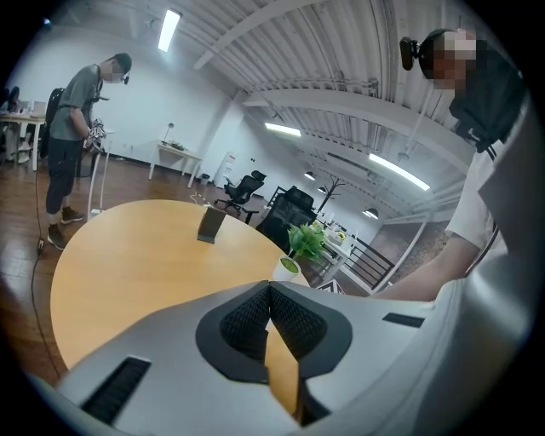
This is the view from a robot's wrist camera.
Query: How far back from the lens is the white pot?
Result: 0.51 metres
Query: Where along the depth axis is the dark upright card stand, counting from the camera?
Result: 0.54 metres
